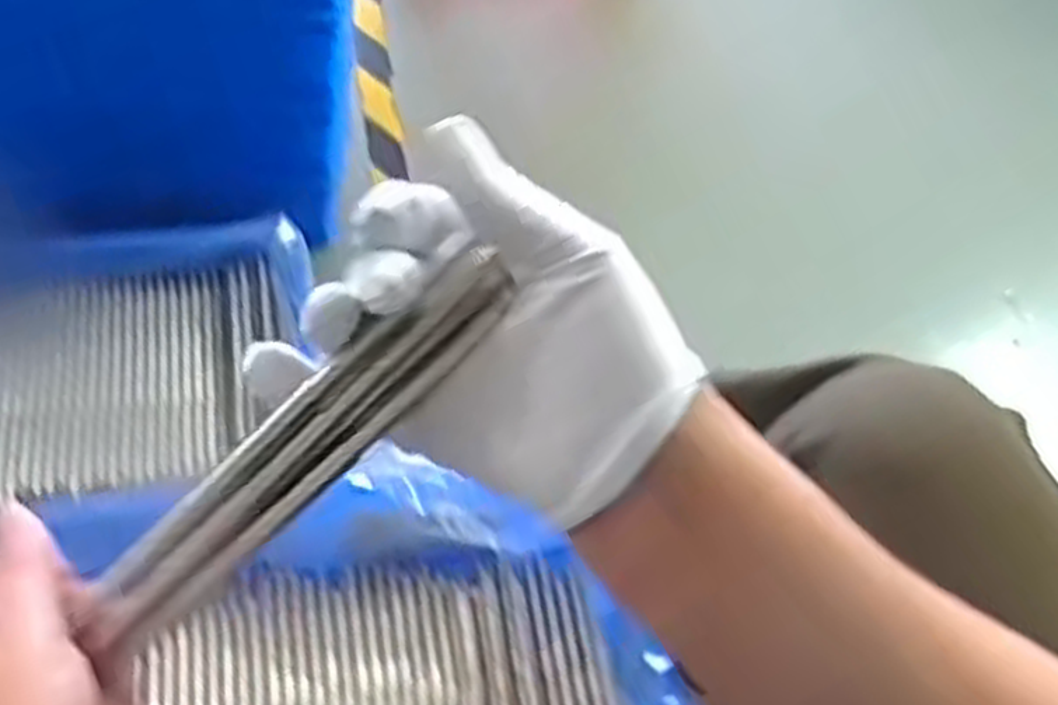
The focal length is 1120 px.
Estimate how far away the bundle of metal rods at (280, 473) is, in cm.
36.7
